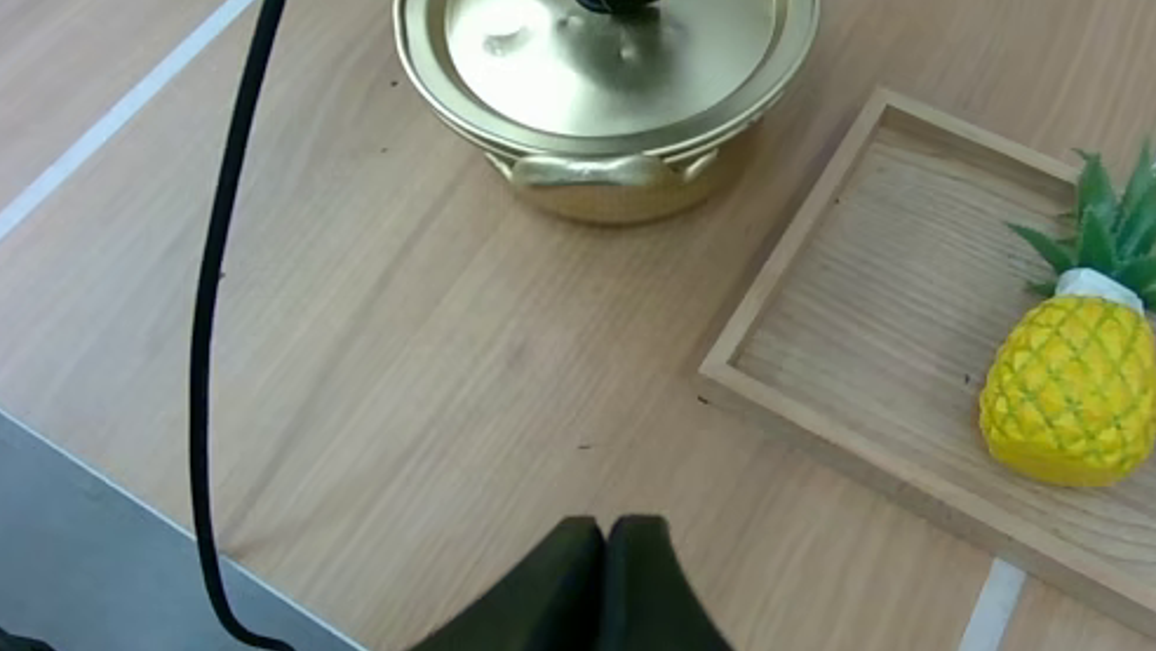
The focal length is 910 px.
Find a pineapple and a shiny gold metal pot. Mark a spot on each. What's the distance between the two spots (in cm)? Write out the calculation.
Pineapple: pixel (1074, 386), depth ~ 29.3 cm
Shiny gold metal pot: pixel (609, 121), depth ~ 33.7 cm
Offset across the image ~ 18.1 cm
Depth offset = 33.7 - 29.3 = 4.4 cm
Distance = sqrt(offset across the image**2 + depth offset**2) = sqrt(18.1**2 + 4.4**2) = 18.6 cm
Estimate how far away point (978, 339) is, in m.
0.365
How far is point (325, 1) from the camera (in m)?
0.466
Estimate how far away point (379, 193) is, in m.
0.410
